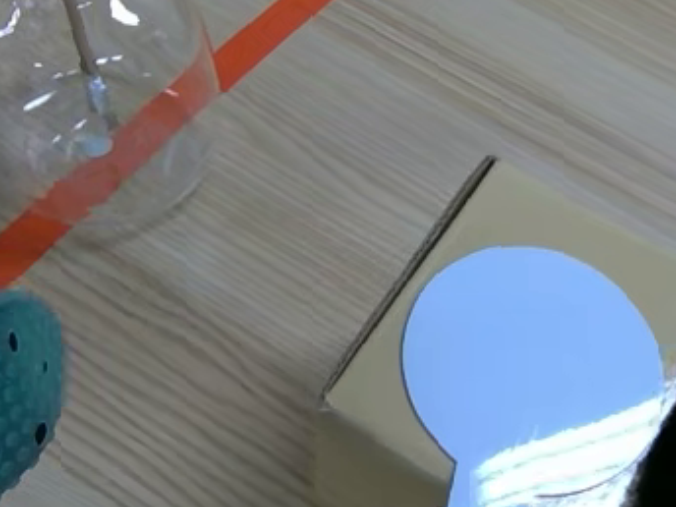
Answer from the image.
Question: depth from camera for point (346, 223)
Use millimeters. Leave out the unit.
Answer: 342

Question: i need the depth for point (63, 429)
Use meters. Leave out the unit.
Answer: 0.292

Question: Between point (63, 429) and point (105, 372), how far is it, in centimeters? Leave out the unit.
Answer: 2.5

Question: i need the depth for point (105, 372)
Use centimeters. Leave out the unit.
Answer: 30.5

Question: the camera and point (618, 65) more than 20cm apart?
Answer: Yes.

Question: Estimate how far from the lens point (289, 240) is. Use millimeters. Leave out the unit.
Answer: 337

